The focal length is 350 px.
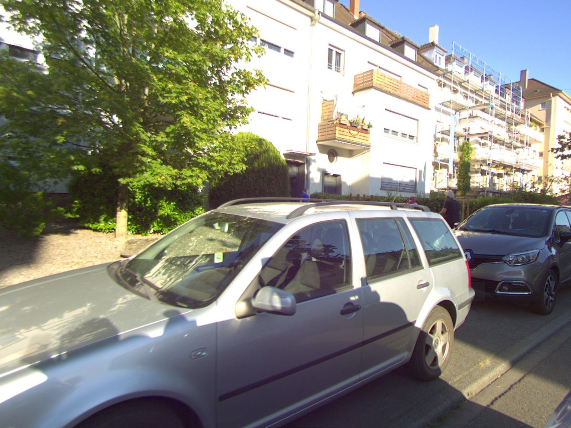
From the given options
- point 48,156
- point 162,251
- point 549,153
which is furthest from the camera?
point 549,153

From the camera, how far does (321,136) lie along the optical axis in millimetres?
18159

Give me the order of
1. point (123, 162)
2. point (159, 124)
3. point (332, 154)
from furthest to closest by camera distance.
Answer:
point (332, 154) > point (159, 124) > point (123, 162)

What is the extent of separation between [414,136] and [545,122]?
2896cm

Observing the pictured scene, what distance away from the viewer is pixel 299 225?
227 cm

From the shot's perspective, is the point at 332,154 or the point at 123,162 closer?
the point at 123,162

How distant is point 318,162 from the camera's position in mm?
18510

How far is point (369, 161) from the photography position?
747 inches

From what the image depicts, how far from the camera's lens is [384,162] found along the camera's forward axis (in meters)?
19.8

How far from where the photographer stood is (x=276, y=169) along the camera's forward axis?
1283cm

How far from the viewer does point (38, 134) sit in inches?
290

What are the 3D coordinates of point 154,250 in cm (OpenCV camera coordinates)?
(-106, 28, 294)

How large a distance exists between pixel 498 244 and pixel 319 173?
13835mm

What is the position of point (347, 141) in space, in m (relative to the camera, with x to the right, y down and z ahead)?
(3.15, -3.56, 17.75)

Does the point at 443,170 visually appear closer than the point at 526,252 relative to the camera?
No

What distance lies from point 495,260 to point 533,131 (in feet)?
126

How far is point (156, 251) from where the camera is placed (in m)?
2.87

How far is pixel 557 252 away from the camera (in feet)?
16.0

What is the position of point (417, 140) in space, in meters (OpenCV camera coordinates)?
(8.19, -4.42, 21.61)

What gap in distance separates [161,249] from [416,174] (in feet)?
69.4

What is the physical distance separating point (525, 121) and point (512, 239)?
31244mm

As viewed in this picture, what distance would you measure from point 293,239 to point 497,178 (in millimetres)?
31173

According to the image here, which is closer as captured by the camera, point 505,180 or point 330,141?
point 330,141
